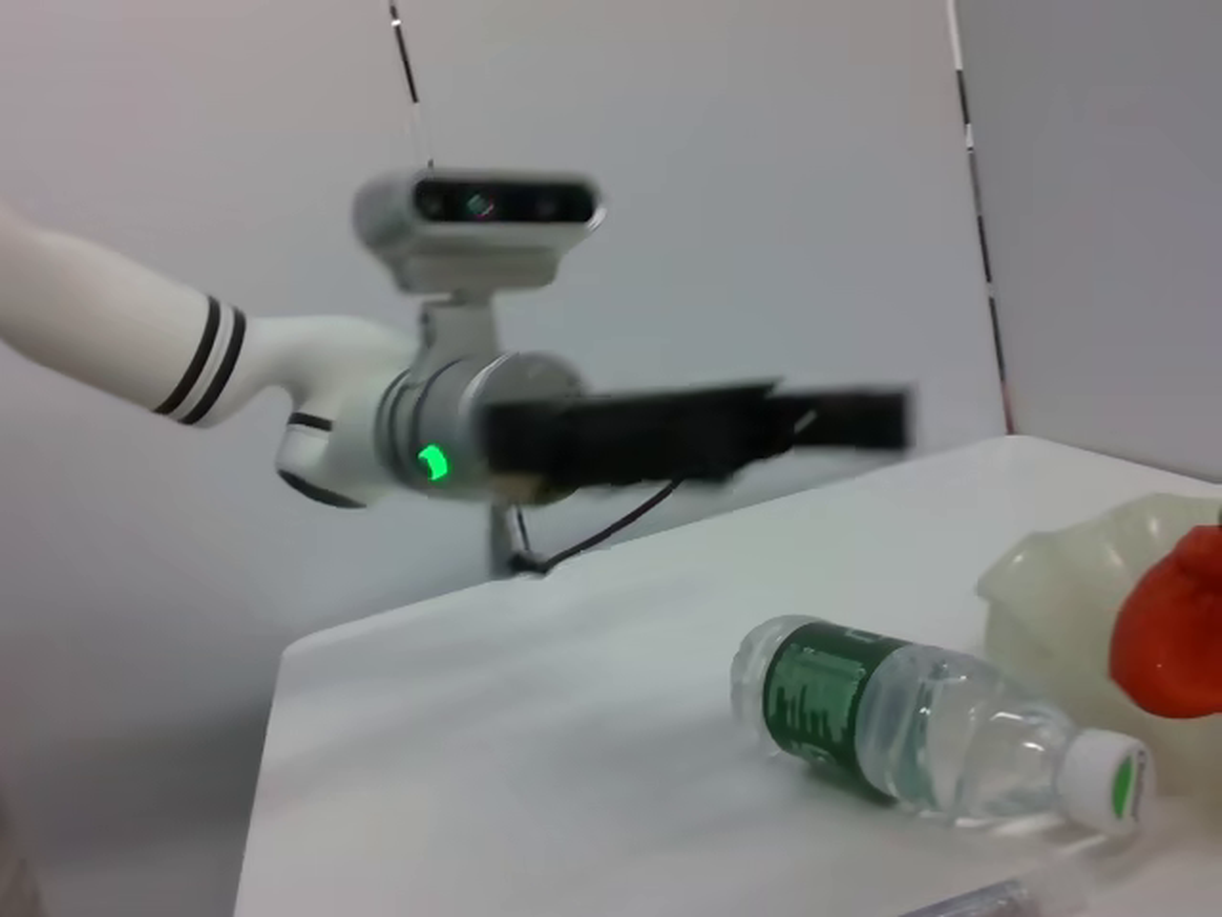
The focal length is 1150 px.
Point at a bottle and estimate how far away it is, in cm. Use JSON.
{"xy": [917, 726], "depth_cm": 42.8}
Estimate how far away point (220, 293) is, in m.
0.830
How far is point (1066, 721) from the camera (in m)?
0.411
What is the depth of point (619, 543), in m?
0.900
